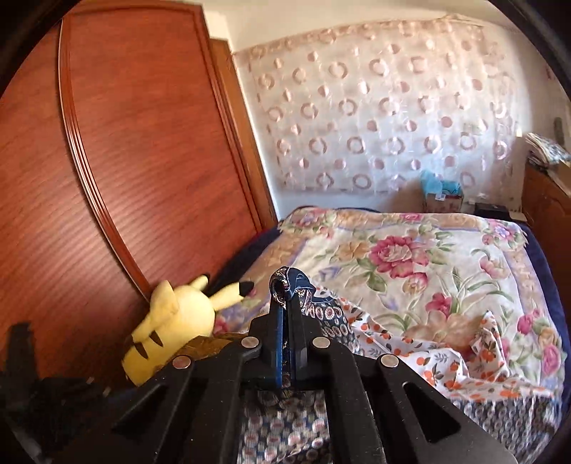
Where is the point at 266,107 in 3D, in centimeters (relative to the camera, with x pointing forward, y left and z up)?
(163.3, 16.6, 113.2)

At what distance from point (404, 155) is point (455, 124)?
484mm

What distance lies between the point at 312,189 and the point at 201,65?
53.70 inches

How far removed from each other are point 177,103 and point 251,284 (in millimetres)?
760

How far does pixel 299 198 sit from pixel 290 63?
1.192 m

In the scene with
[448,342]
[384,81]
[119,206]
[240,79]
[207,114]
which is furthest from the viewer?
[240,79]

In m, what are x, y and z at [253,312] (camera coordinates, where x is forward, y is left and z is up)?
(0.652, 0.098, -0.209)

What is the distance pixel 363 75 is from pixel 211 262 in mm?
1535

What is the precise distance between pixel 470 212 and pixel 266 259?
146.0 cm

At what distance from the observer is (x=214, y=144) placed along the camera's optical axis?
895mm

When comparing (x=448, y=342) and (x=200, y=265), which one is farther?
(x=200, y=265)

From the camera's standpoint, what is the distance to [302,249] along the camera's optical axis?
93.5cm

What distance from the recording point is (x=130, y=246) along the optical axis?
2.036 feet

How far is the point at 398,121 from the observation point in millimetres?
1252

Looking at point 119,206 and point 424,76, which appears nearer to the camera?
point 119,206

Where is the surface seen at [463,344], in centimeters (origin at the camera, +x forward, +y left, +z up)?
(41.3, -47.7, -27.3)

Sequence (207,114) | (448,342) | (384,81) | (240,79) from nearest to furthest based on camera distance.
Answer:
1. (448,342)
2. (207,114)
3. (384,81)
4. (240,79)

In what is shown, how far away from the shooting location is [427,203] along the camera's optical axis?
1286mm

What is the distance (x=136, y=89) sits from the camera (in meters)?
0.507

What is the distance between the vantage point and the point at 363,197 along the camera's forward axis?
1.690 metres

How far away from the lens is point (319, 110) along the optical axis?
147.2 cm

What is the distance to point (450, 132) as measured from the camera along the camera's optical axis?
109.2 centimetres

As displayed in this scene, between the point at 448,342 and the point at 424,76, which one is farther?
the point at 424,76
